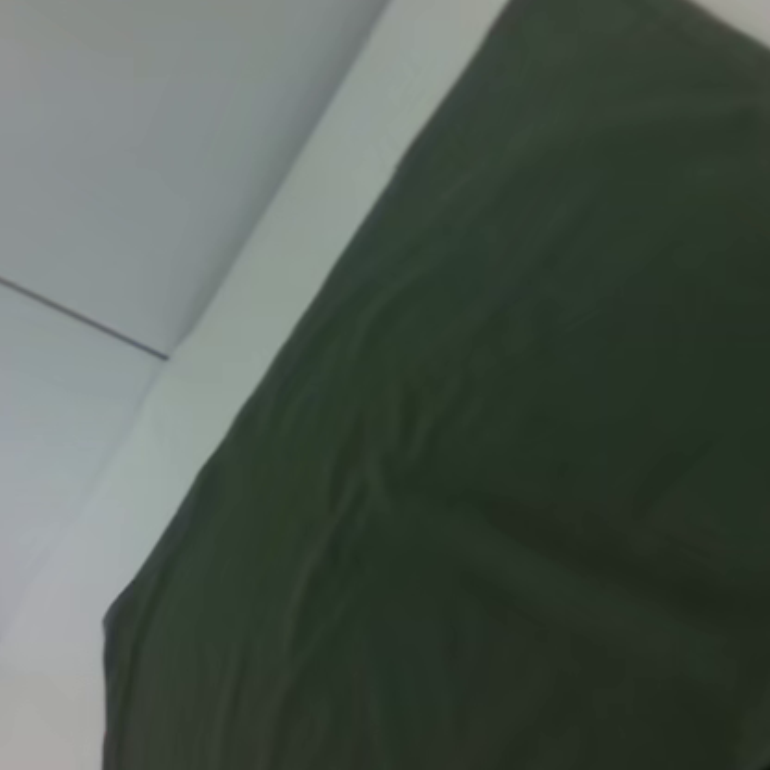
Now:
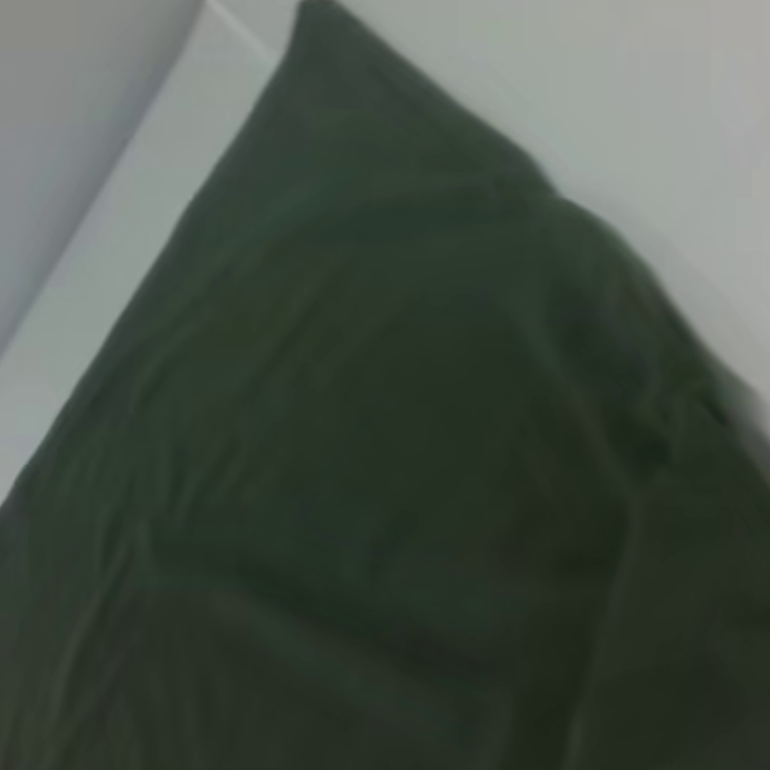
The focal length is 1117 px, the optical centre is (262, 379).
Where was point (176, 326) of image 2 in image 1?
[401, 266]
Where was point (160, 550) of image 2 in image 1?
[393, 487]
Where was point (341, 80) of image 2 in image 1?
[586, 4]
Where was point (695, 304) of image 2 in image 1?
out of view
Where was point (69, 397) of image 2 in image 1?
[287, 338]
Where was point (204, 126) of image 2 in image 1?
[425, 62]
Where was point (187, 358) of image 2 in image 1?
[415, 297]
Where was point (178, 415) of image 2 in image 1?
[407, 354]
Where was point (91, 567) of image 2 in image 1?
[318, 503]
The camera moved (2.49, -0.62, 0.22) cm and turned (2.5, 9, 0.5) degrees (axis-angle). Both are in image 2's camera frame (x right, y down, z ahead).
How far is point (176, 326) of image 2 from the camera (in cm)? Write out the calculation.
In image 1: (401, 266)
Lens distortion: small
With the camera's turn undone = (401, 266) rotated by (-2.5, -9, -0.5) degrees = (224, 315)
Parallax in x = 224 - 176 = 48 px
Pixels from centre = 224 - 262 = -38 px
Depth = (focal length * move right - pixels from centre * move ahead) / parallax = (1117 * 2.49 - (-38) * 0.22) / 48 = (2781.33 - (-8.36)) / 48 = 2789.69 / 48 = 58.1 cm
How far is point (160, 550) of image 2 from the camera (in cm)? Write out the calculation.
In image 1: (393, 487)
Lens distortion: small
With the camera's turn undone = (393, 487) rotated by (-2.5, -9, -0.5) degrees = (218, 535)
Parallax in x = 218 - 160 = 58 px
Pixels from centre = 218 - 262 = -44 px
Depth = (focal length * move right - pixels from centre * move ahead) / parallax = (1117 * 2.49 - (-44) * 0.22) / 58 = (2781.33 - (-9.68)) / 58 = 2791.01 / 58 = 48.1 cm
